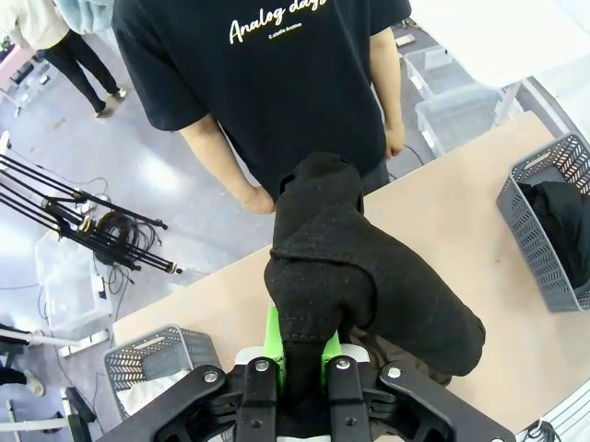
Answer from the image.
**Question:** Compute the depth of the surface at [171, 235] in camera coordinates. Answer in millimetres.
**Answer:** 1835 mm

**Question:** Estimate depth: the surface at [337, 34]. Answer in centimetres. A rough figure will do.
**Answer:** 45 cm

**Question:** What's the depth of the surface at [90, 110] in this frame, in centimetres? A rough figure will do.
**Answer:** 252 cm

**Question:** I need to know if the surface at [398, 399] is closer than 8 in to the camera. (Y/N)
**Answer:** Y

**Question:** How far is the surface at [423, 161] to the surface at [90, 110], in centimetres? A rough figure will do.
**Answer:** 276 cm

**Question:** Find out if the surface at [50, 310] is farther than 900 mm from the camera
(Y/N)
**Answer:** Y

